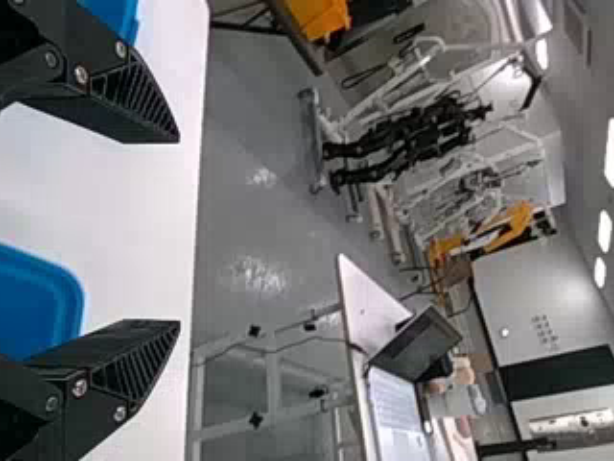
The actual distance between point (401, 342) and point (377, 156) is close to 3.45 metres.
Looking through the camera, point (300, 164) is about 3.09 metres away.
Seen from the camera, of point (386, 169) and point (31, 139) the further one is point (386, 169).
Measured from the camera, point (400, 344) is 1.08 metres away.
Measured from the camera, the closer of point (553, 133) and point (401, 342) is point (401, 342).
